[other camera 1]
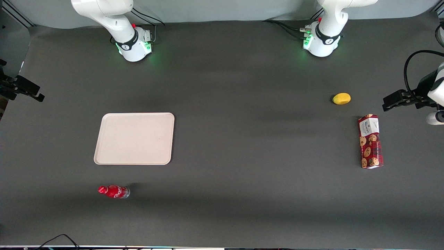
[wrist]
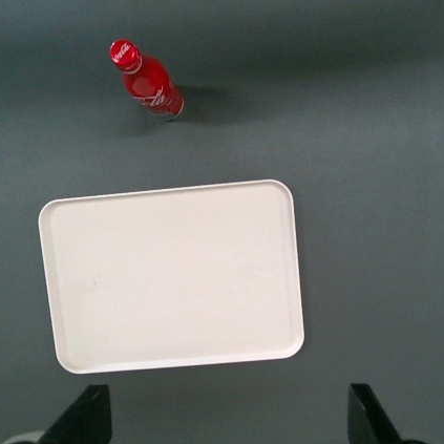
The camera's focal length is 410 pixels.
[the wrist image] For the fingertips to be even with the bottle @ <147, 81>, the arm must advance 32.8 centimeters.
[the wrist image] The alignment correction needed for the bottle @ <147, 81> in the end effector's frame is 10.8 centimeters left and 20.6 centimeters up.
